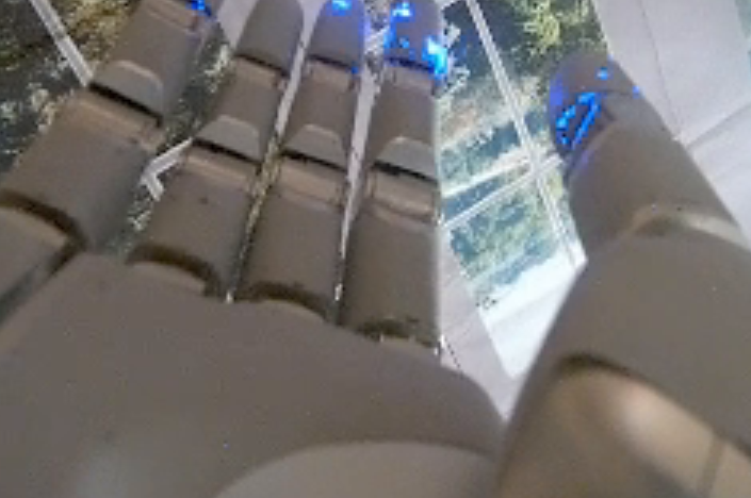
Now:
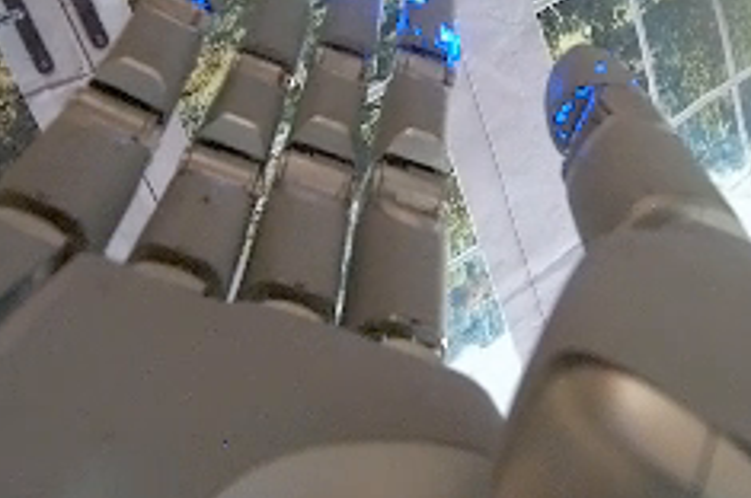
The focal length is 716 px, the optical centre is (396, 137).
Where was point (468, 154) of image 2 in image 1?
[619, 18]
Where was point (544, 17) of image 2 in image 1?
out of view
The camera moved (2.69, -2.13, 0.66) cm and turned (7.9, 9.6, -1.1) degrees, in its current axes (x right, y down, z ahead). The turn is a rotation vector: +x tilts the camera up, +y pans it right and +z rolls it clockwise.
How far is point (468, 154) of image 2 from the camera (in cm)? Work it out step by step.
Match in image 1: (619, 18)
Lens distortion: small, but non-square pixels can throw off triangulation
Estimated depth: about 74.7 cm
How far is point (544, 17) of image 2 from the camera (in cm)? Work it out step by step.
Match in image 1: out of view, so can't triangulate
Estimated depth: about 76.5 cm
